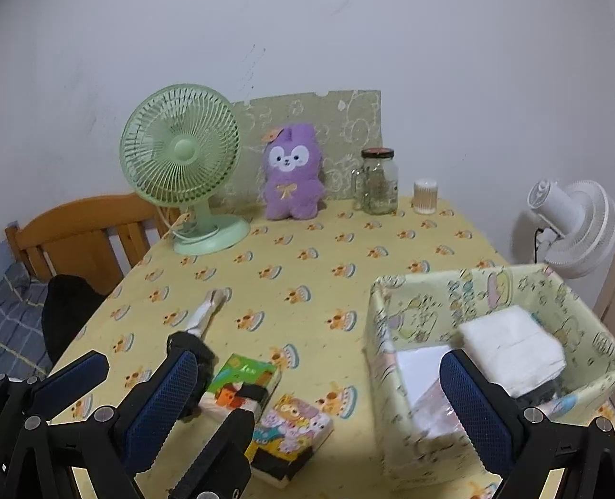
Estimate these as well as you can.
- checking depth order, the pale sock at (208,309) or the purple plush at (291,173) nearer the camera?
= pale sock
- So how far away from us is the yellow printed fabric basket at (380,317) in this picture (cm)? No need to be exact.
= 20
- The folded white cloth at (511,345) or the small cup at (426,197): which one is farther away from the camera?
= small cup
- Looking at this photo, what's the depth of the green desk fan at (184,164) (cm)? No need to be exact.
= 44
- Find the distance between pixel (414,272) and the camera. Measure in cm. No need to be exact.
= 42
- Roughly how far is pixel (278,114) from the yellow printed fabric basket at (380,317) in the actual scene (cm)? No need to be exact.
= 60
